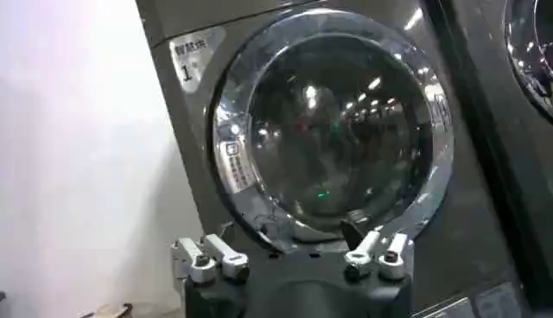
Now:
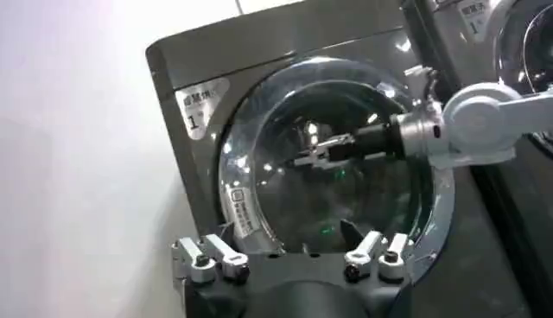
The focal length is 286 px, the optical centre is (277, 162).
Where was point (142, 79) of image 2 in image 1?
[135, 37]
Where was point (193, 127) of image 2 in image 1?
[187, 78]
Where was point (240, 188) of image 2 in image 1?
[234, 142]
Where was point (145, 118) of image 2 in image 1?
[139, 79]
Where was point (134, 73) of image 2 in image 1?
[127, 31]
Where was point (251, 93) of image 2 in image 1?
[248, 44]
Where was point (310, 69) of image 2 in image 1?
[312, 20]
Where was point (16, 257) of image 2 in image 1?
[9, 215]
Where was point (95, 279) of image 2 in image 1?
[89, 240]
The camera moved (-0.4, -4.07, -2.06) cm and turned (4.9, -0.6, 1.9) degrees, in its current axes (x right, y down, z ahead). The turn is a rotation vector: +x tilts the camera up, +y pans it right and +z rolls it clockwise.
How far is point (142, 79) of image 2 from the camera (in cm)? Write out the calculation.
Match in image 1: (135, 37)
Lens distortion: small
With the camera's turn undone = (135, 37) rotated by (-4.9, 0.6, -1.9) degrees = (140, 70)
Disparity in y = 70 − 79 = -9 px, too small to triangulate
Depth by eye ≈ 149.6 cm
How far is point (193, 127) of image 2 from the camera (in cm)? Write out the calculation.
Match in image 1: (187, 78)
Lens distortion: small
With the camera's turn undone = (187, 78) rotated by (-4.9, 0.6, -1.9) degrees = (190, 107)
Disparity in y = 107 − 127 = -20 px
Pixels from centre = 107 − 162 = -55 px
Depth = (focal length × move down − pixels from centre × move ahead) ÷ disparity = (286 × (-4.07) − (-55) × (-2.06)) ÷ (-20) = (-1164.02 − 113.3) ÷ (-20) = -1277.32 ÷ (-20) = 63.9 cm
